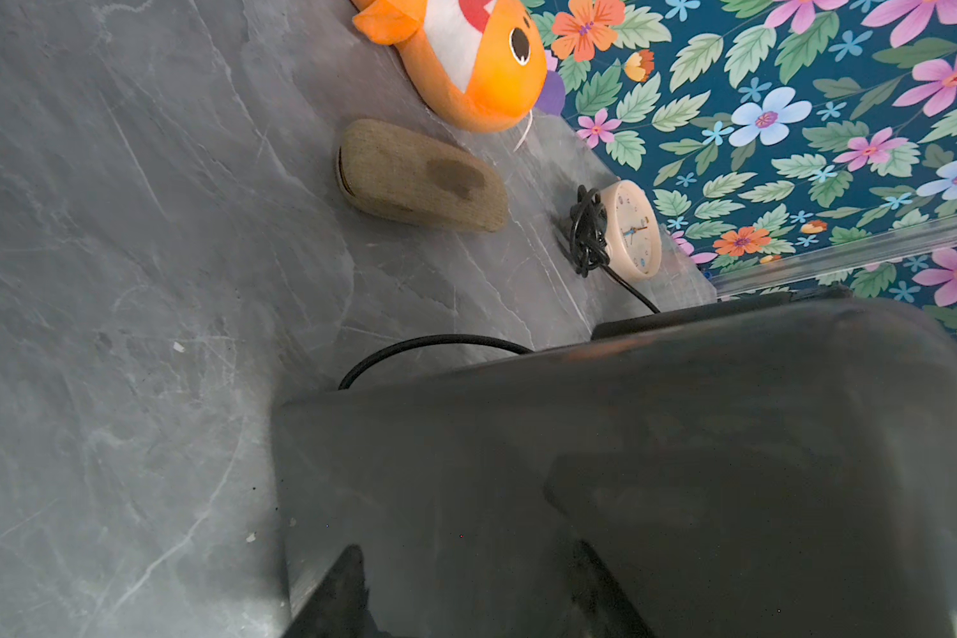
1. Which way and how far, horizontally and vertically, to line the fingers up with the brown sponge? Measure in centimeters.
left: 4.9 cm / up: 3.4 cm
